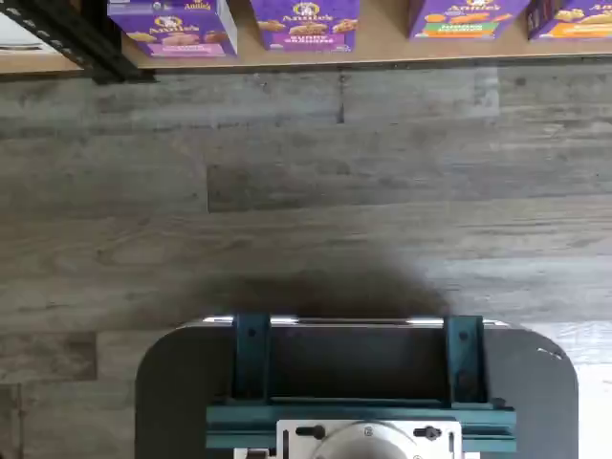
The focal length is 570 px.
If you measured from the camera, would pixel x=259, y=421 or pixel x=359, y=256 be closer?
pixel x=259, y=421

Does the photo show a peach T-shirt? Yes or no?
no

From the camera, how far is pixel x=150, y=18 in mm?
738

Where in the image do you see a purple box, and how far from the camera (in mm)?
x=177, y=25, 764 mm

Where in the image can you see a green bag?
not found

